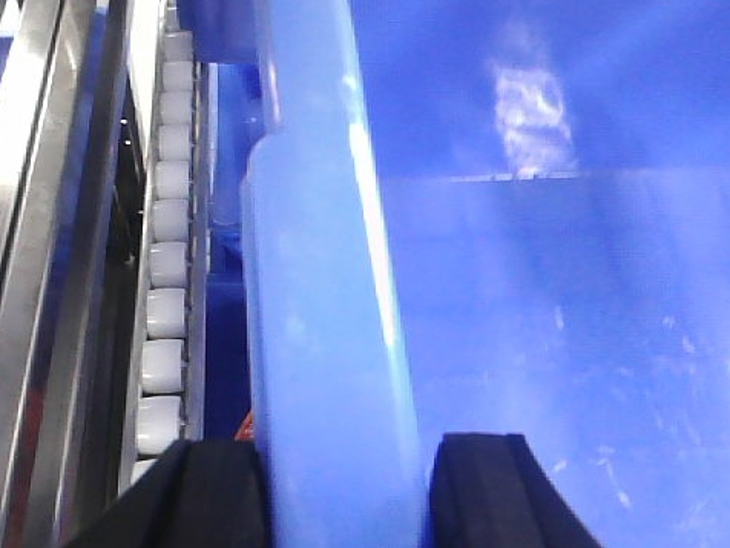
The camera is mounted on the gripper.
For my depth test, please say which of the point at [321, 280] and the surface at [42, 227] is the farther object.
surface at [42, 227]
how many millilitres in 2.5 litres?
2,500 mL
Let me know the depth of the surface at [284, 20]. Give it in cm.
13.7
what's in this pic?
A close-up wrist-camera view of a glossy light-blue object between two dark gripper fingers, with scuffed blue plastic behind it and a strip of white rollers on the left.
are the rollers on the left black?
No, they're white.
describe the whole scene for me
A shiny light-blue piece runs down the middle of the view, between two dark gripper fingers at the bottom edge. Behind it and to the right are blue plastic surfaces with scuffs and a bright glare spot. On the left there are metal rails and a row of small white rollers.
